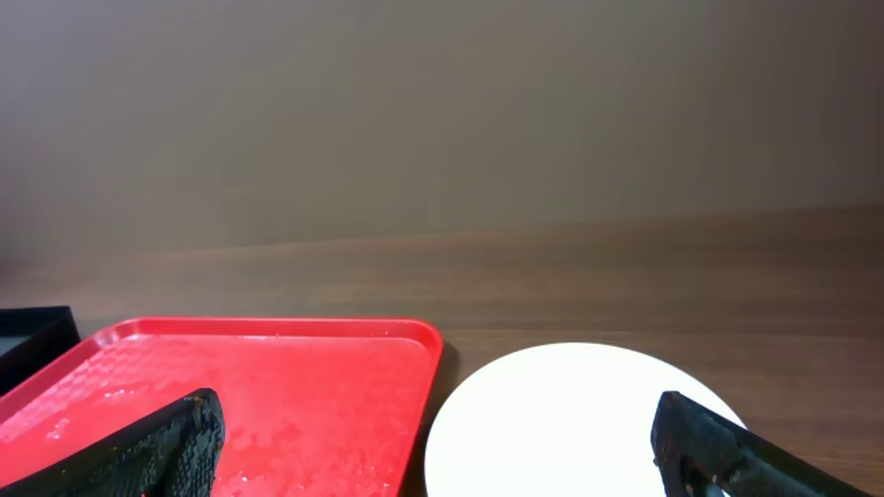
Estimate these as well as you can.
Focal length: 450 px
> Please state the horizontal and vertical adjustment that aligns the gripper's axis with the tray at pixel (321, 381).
You'd move 10.2cm to the left and 19.3cm down.
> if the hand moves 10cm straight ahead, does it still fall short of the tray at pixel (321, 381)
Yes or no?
Yes.
